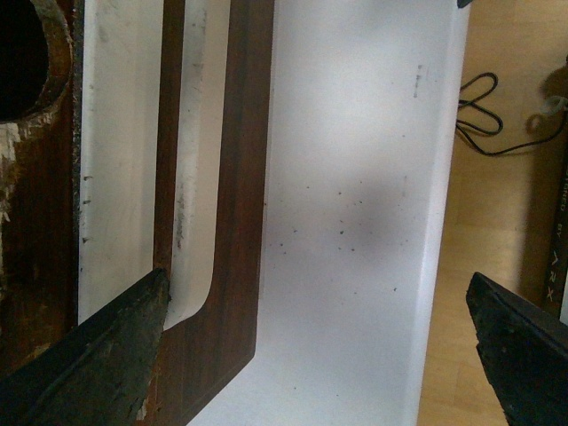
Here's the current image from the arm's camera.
What is the true 3D distance from the spot at column 344, row 173 to the spot at column 533, row 255 in cm? A rough figure will do.
About 86 cm apart.
Estimate the distance that separates the spot at column 100, row 335 and the spot at column 115, row 104. Use cm. A rough figure will do.
It comes to 6 cm.
How far away from the viewer does the spot at column 115, row 104 sit in cm? A rough figure will do.
Maybe 10 cm.
Which lies at a shorter distance from the camera: the spot at column 344, row 173 or the spot at column 101, row 218?
It looks like the spot at column 101, row 218 is nearer.
Estimate how far from the lens the spot at column 533, row 255 is. Use cm. A rough figure will do.
I'd estimate 87 cm.
What's the camera's distance to the spot at column 50, row 33 in cm? A rough figure will do.
I'd say 9 cm.
